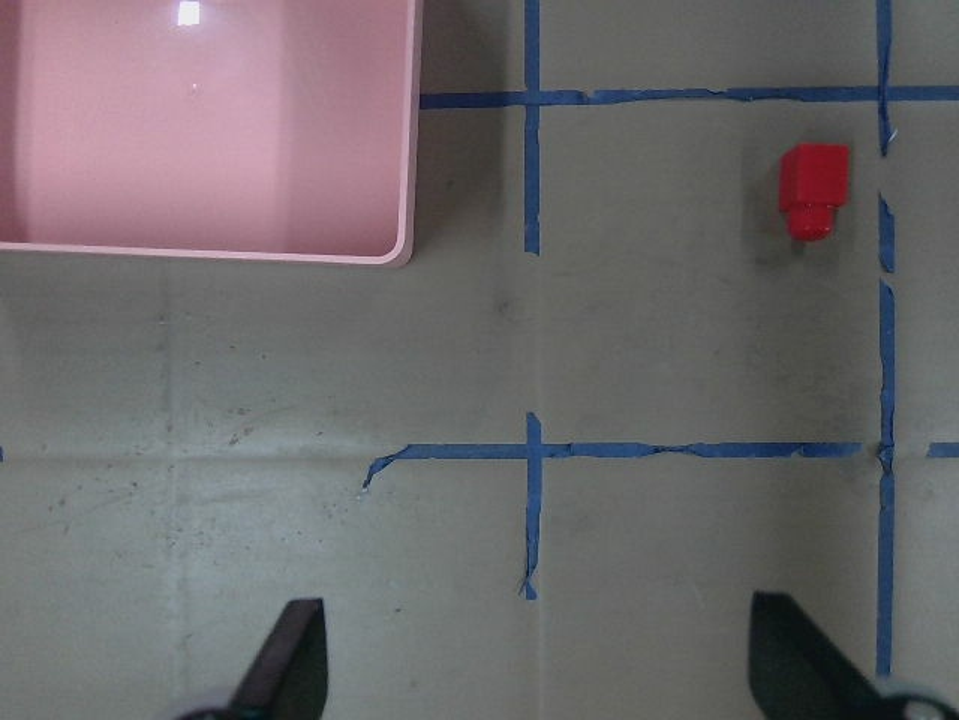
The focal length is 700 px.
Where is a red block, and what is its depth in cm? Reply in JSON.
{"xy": [814, 173], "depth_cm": 43.7}
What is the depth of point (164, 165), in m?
0.478
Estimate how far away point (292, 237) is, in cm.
47.8
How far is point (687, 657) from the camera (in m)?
0.478
